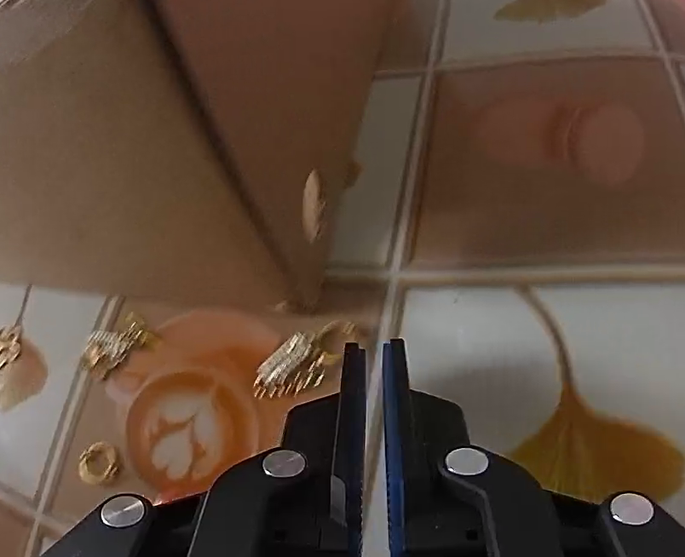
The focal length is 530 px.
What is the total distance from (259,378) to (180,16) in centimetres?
9.9

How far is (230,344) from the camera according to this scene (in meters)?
0.153

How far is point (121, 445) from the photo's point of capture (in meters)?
0.142

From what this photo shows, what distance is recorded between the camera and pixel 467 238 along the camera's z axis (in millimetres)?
150

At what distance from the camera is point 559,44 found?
18.3cm

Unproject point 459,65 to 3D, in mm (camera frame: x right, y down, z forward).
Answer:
(46, -85, 194)

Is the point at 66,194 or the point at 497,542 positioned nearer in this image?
the point at 497,542

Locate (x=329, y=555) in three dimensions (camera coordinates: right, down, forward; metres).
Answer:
(-0.003, 0.042, 0.071)

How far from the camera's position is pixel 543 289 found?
0.133 m

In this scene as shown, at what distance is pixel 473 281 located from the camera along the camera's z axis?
14.2 centimetres

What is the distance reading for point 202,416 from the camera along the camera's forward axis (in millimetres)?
142

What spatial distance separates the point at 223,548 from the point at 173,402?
8.9cm

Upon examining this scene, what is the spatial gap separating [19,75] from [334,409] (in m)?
0.090

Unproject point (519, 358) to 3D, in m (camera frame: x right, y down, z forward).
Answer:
(0.044, 0.021, 0.126)

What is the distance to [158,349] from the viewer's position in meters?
0.158

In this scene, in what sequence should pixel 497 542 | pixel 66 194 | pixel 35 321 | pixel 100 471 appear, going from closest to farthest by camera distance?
pixel 497 542
pixel 66 194
pixel 100 471
pixel 35 321

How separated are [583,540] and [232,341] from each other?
0.369ft

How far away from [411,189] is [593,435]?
0.312 feet

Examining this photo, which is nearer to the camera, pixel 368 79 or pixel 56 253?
pixel 56 253

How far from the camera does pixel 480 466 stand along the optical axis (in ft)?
0.260

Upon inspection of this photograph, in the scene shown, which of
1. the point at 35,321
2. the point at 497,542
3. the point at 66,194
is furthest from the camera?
the point at 35,321

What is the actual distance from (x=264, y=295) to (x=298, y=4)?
3.13 inches

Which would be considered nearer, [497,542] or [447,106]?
[497,542]
